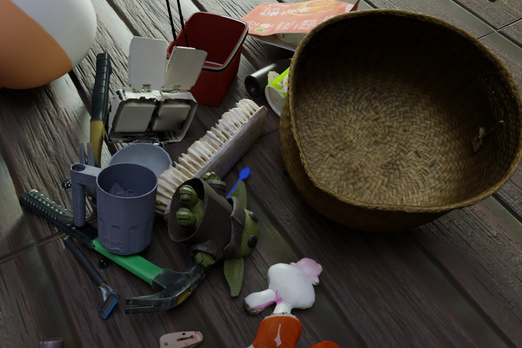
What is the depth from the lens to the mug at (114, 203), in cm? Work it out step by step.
Opposite edges: (121, 163), (121, 255)
True size across the line of sight ~ 13.0 cm
Apparent size = 255 - 163 = 92 px
Focal length ~ 490 px
Distance from the camera = focal length * true size / apparent size = 490 * 13.0 / 92 = 69.2 cm
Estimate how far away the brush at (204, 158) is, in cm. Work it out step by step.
Opposite edges: (154, 211), (264, 107)
True size across the line of sight ~ 24.5 cm
Apparent size = sqrt((264 - 154)**2 + (211 - 107)**2) = 151 px
Distance from the camera = focal length * true size / apparent size = 490 * 24.5 / 151 = 79.5 cm
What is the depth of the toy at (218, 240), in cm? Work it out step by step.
Opposite edges: (239, 179), (238, 294)
True size across the line of sight ~ 16.3 cm
Apparent size = sqrt((239 - 238)**2 + (294 - 179)**2) = 115 px
Distance from the camera = focal length * true size / apparent size = 490 * 16.3 / 115 = 69.5 cm
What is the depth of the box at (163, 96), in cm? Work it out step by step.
Opposite edges: (164, 40), (139, 142)
True size across the line of sight ~ 17.0 cm
Apparent size = sqrt((164 - 139)**2 + (142 - 40)**2) = 105 px
Distance from the camera = focal length * true size / apparent size = 490 * 17.0 / 105 = 79.3 cm
